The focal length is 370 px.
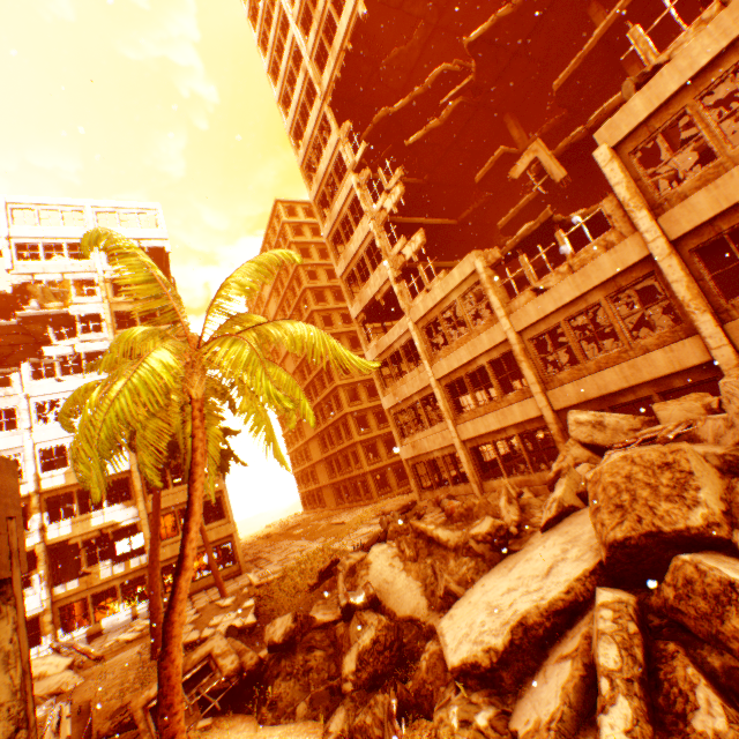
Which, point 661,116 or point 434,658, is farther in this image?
point 661,116

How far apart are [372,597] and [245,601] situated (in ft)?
29.0

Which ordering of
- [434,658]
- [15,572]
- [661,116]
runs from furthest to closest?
[661,116]
[434,658]
[15,572]

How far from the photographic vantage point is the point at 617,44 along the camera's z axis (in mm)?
14477

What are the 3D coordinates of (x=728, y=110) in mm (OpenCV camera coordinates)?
(15328, -11082, 15797)

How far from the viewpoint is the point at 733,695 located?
10.9ft

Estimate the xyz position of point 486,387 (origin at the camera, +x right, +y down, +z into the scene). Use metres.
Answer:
(8.16, 1.25, 25.72)

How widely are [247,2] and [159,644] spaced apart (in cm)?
4157

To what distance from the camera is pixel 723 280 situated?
14.1 meters

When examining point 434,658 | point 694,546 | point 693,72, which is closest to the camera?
point 694,546

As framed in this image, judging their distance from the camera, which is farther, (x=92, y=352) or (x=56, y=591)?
(x=92, y=352)

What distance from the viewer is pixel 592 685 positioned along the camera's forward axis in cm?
396

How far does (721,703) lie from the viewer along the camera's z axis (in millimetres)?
3090

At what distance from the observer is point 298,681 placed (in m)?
7.48

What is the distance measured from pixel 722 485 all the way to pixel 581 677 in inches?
120

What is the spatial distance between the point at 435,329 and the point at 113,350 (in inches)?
644

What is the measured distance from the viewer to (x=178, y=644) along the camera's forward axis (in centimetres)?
626

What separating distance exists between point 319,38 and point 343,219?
10082 mm

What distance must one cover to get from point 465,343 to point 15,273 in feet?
99.5

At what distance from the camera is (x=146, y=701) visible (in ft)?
24.2

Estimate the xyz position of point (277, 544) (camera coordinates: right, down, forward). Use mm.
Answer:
(-8245, 15712, 33188)

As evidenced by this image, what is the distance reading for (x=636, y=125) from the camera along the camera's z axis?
30.5 ft

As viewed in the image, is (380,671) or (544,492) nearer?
(380,671)
